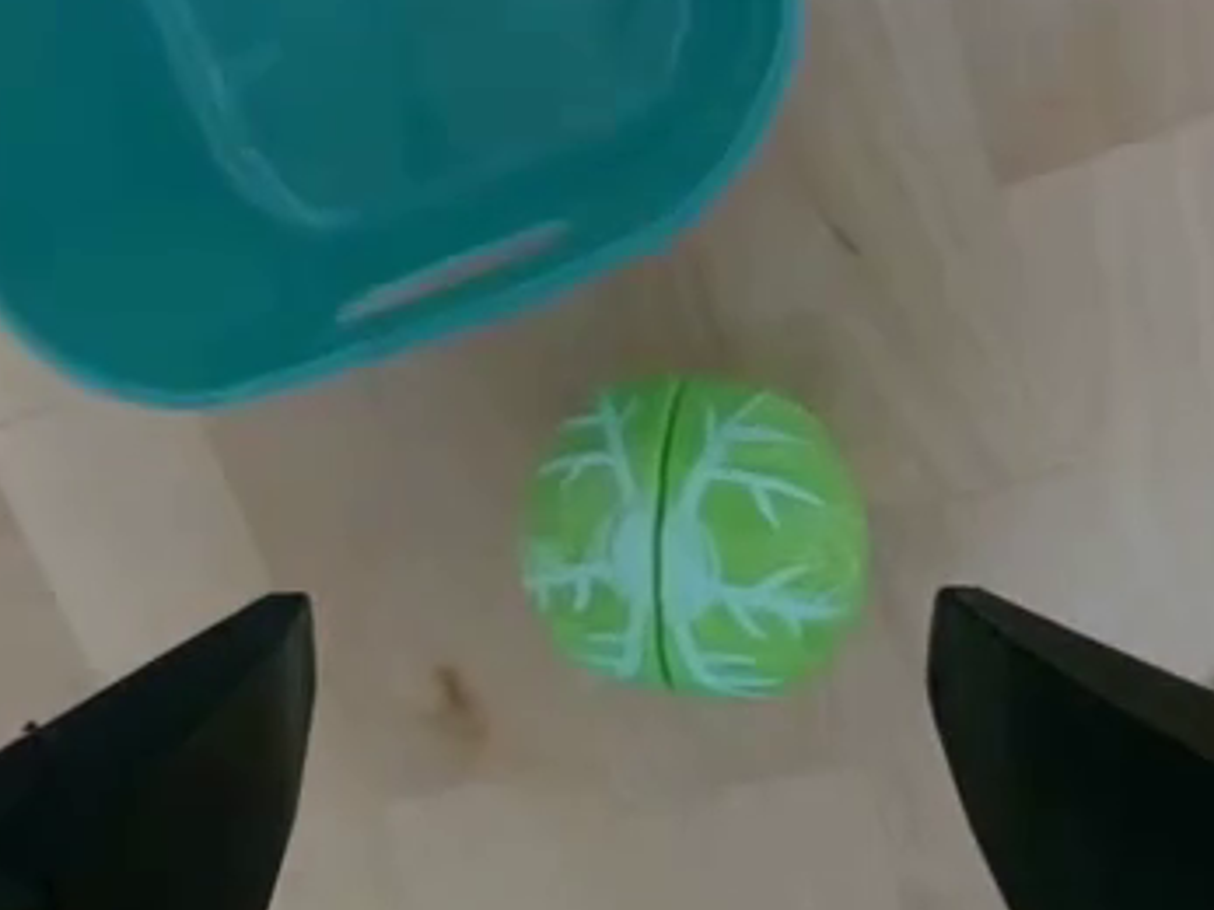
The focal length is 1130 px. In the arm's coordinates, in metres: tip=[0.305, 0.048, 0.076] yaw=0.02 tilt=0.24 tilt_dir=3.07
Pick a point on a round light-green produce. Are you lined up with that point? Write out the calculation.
Round light-green produce: pixel (694, 547)
Where the gripper would land: (670, 469)
Gap right in the image ~ 0.004 m
Gap up in the image ~ -0.010 m
Image right, in the arm's axes = (cos(yaw), sin(yaw)) = (cos(0.02), sin(0.02)) = (1.000, 0.020)
Image up, in the arm's axes = (-sin(yaw), cos(yaw)) = (-0.020, 1.000)
Move = gap right * image right + gap up * image up = 0.004 * (1.000, 0.020) + (-0.010) * (-0.020, 1.000) = (0.004, -0.010) m
Goal = tip + move = (0.305, 0.048) + (0.004, -0.010) = (0.309, 0.038) m
Distance to move = sqrt(0.004**2 + (-0.010)**2) = 0.011 m
Lined up (within 0.02 m)? 0.011 < 0.02, so yes
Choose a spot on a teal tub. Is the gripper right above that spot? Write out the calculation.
Teal tub: pixel (330, 68)
Where the gripper would land: (670, 469)
Gap right in the image ~ -0.060 m
Gap up in the image ~ 0.050 m
Image right, in the arm's axes = (cos(yaw), sin(yaw)) = (cos(0.02), sin(0.02)) = (1.000, 0.020)
Image up, in the arm's axes = (-sin(yaw), cos(yaw)) = (-0.020, 1.000)
Move = gap right * image right + gap up * image up = -0.060 * (1.000, 0.020) + 0.050 * (-0.020, 1.000) = (-0.061, 0.049) m
Goal = tip + move = (0.305, 0.048) + (-0.061, 0.049) = (0.244, 0.097) m
Distance to move = sqrt((-0.061)**2 + 0.049**2) = 0.078 m
Lined up (within 0.02 m)? 0.078 >= 0.02, so no
